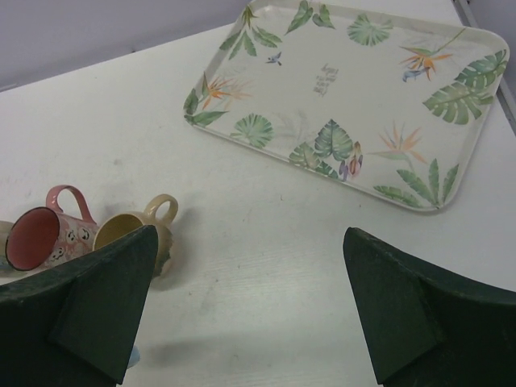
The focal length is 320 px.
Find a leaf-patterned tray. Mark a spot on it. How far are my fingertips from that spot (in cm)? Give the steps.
Where the fingertips would meet: pixel (250, 232), depth: about 14.9 cm
Leaf-patterned tray: pixel (373, 101), depth: about 47.8 cm
Ahead = object depth - fingertip depth = 47.8 - 14.9 = 32.9 cm
Right of the fingertips: about 18.0 cm
Down from the fingertips: about -15.7 cm
Total distance = sqrt(ahead^2 + right^2 + down^2) = sqrt(32.9^2 + 18.0^2 + (-15.7)^2) = 40.7 cm
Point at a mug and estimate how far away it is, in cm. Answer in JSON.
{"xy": [124, 223], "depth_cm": 43.5}
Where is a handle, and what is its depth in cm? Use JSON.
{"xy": [151, 209], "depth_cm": 42.5}
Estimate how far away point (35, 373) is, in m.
0.07
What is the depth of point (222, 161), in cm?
51.2
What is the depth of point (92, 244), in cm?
45.4
